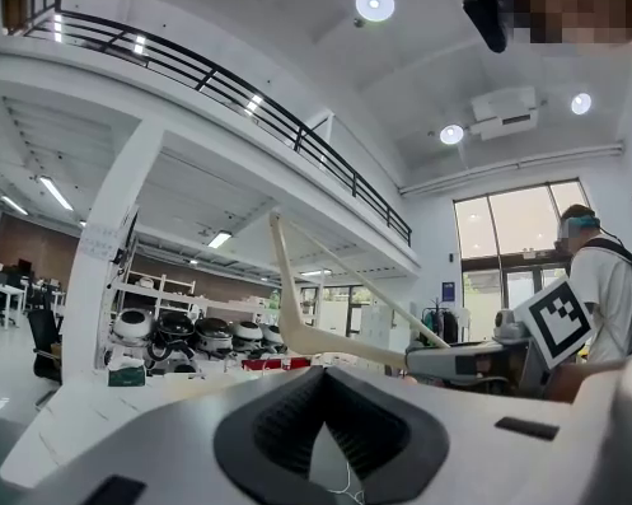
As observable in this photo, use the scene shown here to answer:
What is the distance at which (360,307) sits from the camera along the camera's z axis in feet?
17.692

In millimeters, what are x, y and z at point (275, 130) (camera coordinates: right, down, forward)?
(-527, -1585, 2290)

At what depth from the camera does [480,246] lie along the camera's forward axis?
3.685m

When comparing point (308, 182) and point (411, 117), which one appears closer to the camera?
point (308, 182)

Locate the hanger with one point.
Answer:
(300, 323)

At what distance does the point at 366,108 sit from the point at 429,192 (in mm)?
2635

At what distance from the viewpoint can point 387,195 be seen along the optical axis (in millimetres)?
4549

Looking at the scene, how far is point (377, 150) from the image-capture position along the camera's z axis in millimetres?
4207

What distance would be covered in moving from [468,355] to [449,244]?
4.976m

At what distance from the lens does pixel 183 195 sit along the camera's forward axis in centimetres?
244.2

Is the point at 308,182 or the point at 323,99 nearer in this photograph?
the point at 308,182

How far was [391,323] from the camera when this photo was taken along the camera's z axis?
163.53 inches

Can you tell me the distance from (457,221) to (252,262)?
193.80 inches

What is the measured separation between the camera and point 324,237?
3.579 meters

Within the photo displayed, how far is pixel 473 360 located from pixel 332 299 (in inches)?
244.50

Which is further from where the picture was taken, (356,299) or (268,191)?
(356,299)

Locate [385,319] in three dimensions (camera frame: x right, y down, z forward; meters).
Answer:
(1.705, 1.623, 4.293)

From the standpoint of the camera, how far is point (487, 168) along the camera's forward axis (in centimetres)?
344.0
